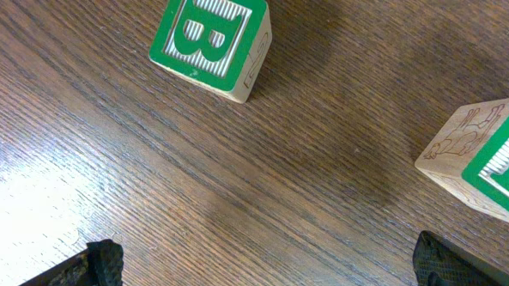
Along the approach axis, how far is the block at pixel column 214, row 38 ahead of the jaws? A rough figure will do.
2 centimeters
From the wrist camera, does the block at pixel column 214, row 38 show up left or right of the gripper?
left
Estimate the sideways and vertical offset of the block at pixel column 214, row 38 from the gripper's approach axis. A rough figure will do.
1 centimeter left, 7 centimeters up
